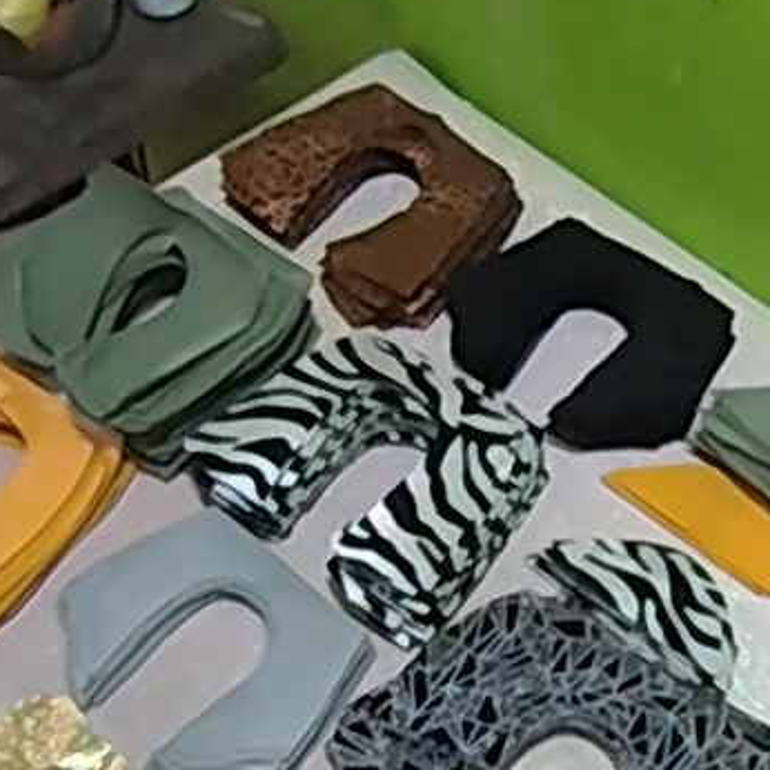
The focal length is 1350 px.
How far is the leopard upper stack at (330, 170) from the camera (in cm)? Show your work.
Opposite edges: (254, 135), (437, 314)
True span: about 16.1 cm
Apparent span = sqrt((437 - 254)^2 + (314 - 135)^2) = 256 px
Depth = focal length * true span / apparent span = 1350 * 16.1 / 256 = 84.9 cm
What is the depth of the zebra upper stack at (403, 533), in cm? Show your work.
Opposite edges: (200, 424), (451, 622)
True span: about 17.1 cm
Apparent span = sqrt((451 - 200)^2 + (622 - 424)^2) = 320 px
Depth = focal length * true span / apparent span = 1350 * 17.1 / 320 = 72.1 cm
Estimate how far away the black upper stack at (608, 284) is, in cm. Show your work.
Opposite edges: (454, 281), (698, 410)
True span: about 16.2 cm
Apparent span = sqrt((698 - 454)^2 + (410 - 281)^2) = 276 px
Depth = focal length * true span / apparent span = 1350 * 16.2 / 276 = 79.2 cm
